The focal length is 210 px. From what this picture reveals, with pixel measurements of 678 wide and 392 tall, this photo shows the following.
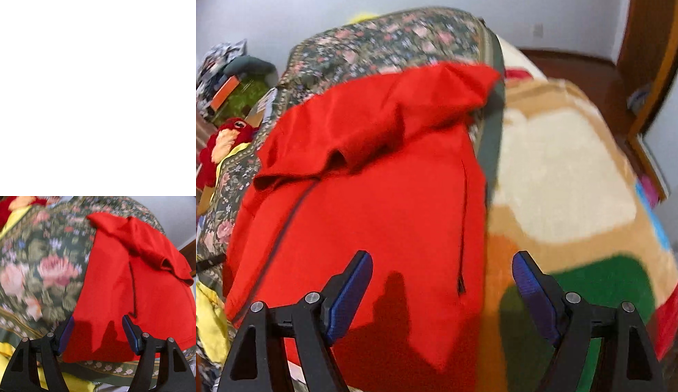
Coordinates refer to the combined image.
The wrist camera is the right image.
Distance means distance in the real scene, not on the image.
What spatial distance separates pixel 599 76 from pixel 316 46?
1854mm

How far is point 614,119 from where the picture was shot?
2.840 ft

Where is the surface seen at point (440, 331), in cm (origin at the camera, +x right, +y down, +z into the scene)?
(0.2, 8.6, 11.5)

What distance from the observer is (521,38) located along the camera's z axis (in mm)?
1164

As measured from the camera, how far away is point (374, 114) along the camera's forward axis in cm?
26.6

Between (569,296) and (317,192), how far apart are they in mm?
230

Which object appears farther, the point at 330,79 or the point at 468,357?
the point at 330,79

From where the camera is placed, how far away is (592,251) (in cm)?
14.8

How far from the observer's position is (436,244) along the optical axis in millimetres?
154

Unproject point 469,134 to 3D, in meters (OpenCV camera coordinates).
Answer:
(0.040, -0.077, 0.253)

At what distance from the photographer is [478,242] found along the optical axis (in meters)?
0.16

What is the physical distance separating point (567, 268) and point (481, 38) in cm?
58.1

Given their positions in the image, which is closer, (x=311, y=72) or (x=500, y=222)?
(x=500, y=222)

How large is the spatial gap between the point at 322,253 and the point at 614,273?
10.00 inches

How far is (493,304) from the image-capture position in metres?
0.14

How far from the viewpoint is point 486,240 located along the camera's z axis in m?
0.18

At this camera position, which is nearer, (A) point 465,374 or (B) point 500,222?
(A) point 465,374
